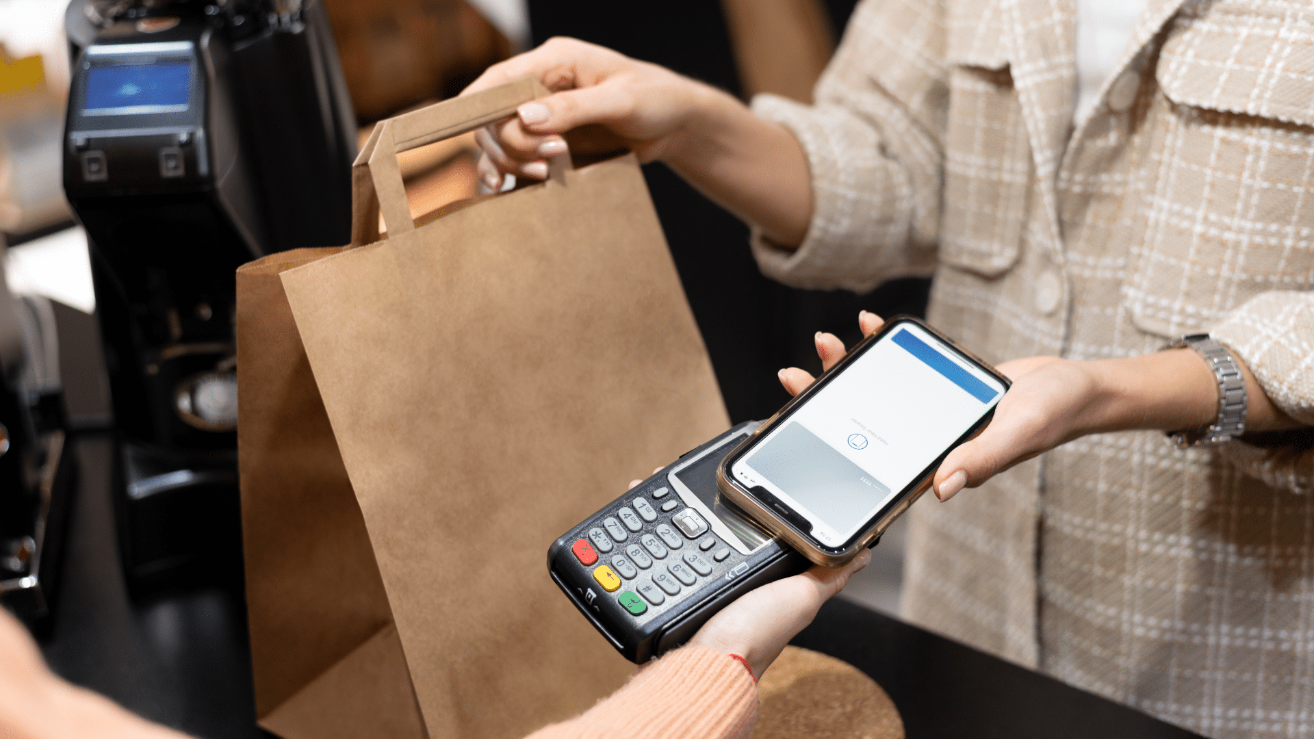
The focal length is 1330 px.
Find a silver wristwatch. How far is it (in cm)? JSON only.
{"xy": [1225, 395], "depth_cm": 72.1}
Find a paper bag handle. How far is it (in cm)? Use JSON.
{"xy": [419, 133], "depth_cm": 66.0}
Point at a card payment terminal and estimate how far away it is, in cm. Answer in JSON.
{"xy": [669, 555], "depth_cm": 63.8}
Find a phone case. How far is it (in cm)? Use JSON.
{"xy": [890, 510], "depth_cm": 64.1}
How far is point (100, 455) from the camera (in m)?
0.985
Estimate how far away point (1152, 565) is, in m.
0.856
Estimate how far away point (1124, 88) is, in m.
0.804
